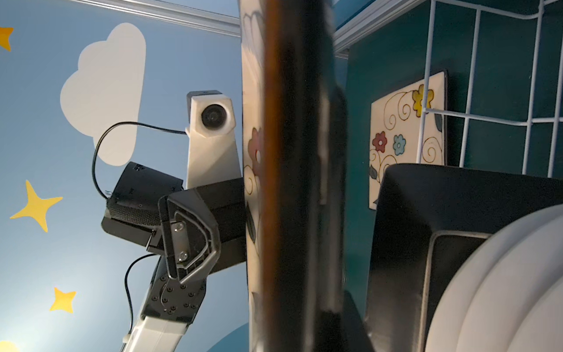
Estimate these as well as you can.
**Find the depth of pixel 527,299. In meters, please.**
About 0.148 meters.

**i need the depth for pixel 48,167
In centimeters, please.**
About 71.7 centimeters.

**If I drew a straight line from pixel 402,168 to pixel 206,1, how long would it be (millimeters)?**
About 621 millimeters.

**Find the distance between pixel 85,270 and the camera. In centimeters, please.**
About 76.9 centimeters.

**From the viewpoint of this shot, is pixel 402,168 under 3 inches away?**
Nope.

